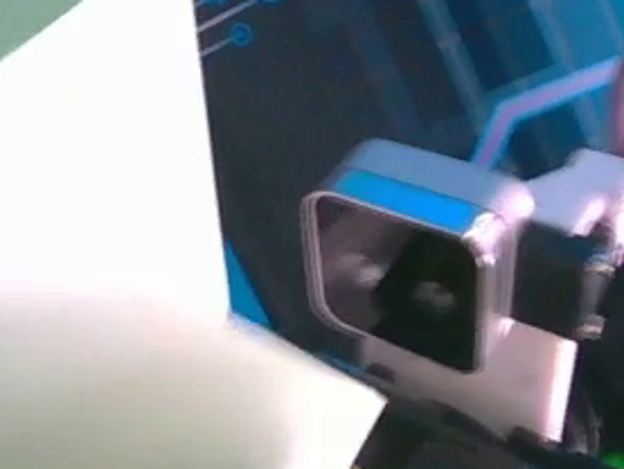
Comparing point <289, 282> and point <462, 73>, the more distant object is point <289, 282>.
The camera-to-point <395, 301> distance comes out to 20 cm.
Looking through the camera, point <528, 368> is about 21 cm away.
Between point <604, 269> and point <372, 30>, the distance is 51 cm.
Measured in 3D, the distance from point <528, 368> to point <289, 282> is 57 cm.
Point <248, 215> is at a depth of 75 cm.
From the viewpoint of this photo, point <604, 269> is 19 cm away.
